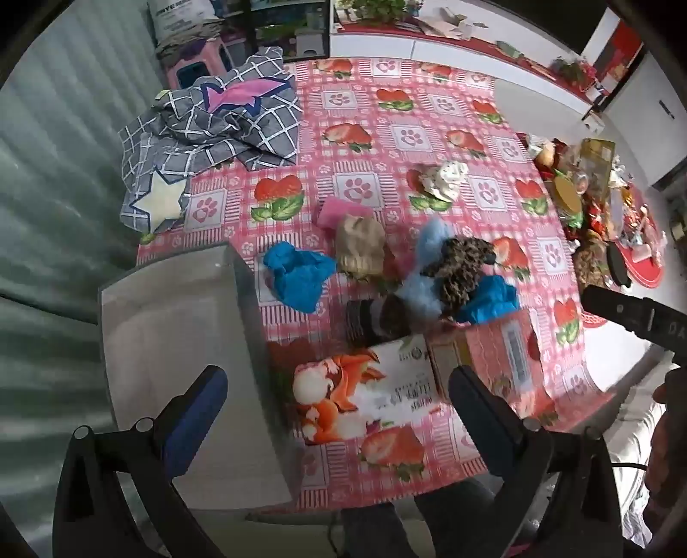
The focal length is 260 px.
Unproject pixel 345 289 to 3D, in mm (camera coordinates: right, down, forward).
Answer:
(11, -4, 348)

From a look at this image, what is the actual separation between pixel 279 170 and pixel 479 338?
14.74 inches

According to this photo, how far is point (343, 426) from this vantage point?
0.25 meters

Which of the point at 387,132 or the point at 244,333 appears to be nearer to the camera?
the point at 244,333

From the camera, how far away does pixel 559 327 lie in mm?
342

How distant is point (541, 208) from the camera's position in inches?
15.51

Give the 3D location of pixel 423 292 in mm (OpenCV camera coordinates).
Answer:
(99, -1, 294)

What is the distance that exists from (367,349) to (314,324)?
0.09 metres

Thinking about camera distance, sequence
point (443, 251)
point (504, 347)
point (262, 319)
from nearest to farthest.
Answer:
point (504, 347)
point (443, 251)
point (262, 319)

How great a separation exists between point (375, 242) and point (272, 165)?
21.8cm

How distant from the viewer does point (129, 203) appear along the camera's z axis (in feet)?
1.09

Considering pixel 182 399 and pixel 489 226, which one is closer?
pixel 182 399

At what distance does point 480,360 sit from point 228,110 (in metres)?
0.48

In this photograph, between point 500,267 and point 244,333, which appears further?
point 500,267

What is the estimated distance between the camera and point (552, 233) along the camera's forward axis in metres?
0.38

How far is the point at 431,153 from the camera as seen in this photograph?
1.353ft

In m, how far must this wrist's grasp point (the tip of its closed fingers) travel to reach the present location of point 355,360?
0.14

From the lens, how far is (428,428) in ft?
1.00

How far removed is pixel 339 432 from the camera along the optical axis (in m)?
0.24

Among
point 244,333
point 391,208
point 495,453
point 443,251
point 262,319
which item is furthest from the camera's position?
point 391,208

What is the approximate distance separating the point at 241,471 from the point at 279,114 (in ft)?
1.59

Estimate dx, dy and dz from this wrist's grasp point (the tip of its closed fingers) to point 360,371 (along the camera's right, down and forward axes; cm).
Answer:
(2.3, 4.6, 13.0)

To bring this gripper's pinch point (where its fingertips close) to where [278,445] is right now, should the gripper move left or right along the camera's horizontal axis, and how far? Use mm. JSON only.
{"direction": "left", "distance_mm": 57}

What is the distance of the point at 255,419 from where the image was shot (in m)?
0.22

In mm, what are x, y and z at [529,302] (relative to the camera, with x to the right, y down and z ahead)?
(314, 16, 352)

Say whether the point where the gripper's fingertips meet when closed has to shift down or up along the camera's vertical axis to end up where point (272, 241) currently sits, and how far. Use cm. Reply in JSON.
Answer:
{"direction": "up", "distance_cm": 10.7}

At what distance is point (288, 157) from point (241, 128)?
3.97 inches
